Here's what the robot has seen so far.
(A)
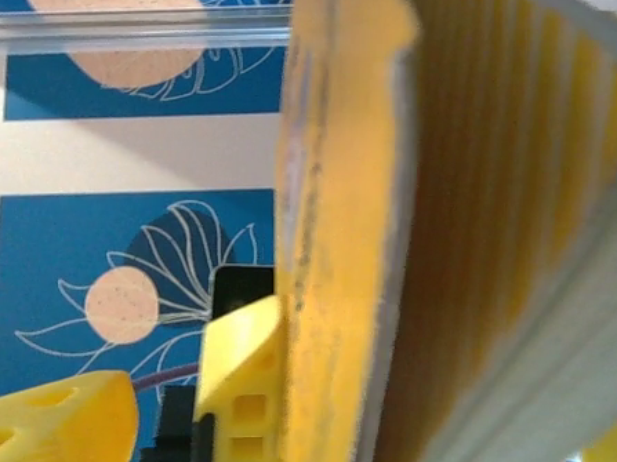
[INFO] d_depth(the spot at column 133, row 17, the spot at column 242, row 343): 58.5 centimeters
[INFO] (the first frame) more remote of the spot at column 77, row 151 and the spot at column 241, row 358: the spot at column 77, row 151
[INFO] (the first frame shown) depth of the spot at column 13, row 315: 73.8 centimeters
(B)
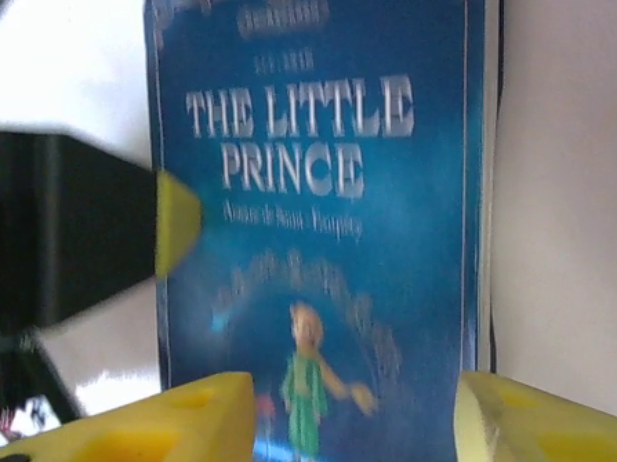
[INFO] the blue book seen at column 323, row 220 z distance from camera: 17.6 centimeters
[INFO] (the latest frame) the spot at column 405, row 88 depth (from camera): 15.0 centimeters
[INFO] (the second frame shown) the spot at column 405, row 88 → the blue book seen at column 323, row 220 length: 5.0 centimeters
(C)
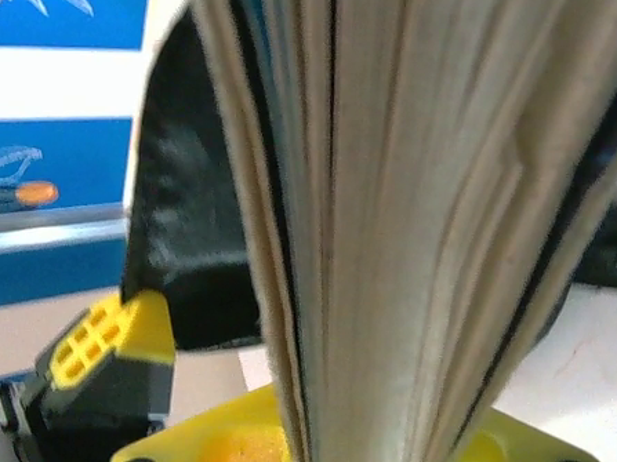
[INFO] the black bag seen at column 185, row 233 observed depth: 26.2 centimeters
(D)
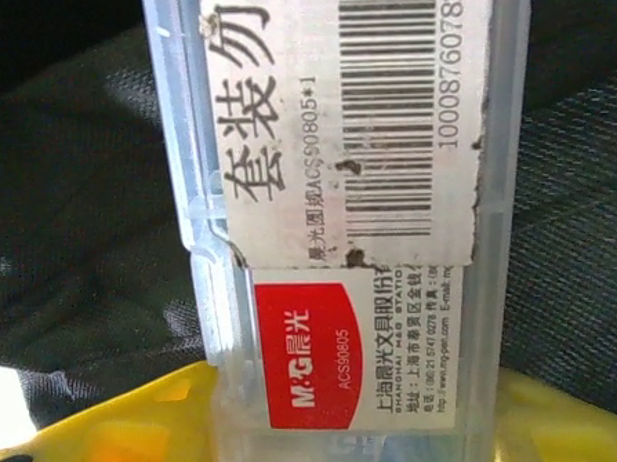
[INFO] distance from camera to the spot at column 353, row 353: 6.7 centimeters
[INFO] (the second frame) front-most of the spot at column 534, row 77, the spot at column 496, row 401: the spot at column 496, row 401
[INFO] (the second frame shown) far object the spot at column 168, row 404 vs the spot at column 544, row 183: the spot at column 544, row 183
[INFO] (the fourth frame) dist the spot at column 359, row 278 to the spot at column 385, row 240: 0.6 centimeters
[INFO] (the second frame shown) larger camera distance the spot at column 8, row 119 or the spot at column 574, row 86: the spot at column 8, row 119
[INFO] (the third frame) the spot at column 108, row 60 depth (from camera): 68.9 centimeters
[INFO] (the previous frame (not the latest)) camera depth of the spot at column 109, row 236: 99.2 centimeters
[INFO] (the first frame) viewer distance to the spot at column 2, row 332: 73.5 centimeters
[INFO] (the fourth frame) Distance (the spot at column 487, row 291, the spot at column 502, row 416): 2.2 centimeters
